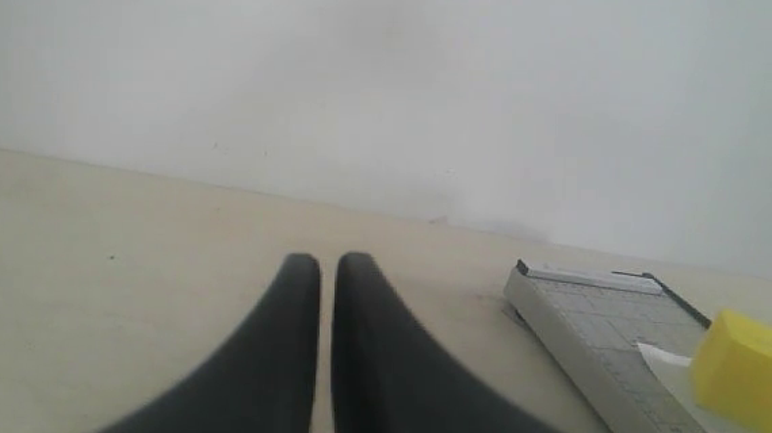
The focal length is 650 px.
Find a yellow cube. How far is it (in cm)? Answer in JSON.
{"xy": [732, 367], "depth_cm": 48.7}
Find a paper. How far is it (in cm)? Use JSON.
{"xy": [671, 368], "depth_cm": 54.2}
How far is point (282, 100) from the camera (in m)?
0.676
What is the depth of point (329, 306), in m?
0.110
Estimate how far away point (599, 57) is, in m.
0.729
